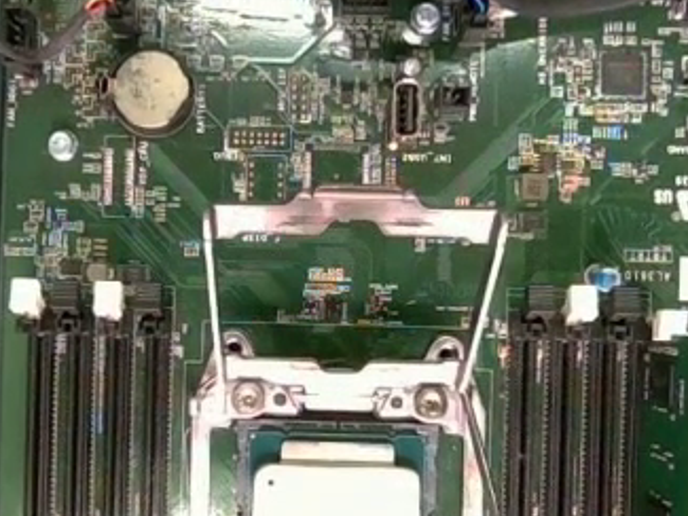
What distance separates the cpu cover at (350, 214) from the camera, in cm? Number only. 21.8
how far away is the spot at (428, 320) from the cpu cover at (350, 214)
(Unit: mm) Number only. 34
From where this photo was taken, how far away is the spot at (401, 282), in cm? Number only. 22.0
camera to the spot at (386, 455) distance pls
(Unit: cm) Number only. 21.1
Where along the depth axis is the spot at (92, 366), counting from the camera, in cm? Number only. 21.2
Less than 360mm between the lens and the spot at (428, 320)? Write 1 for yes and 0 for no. 1
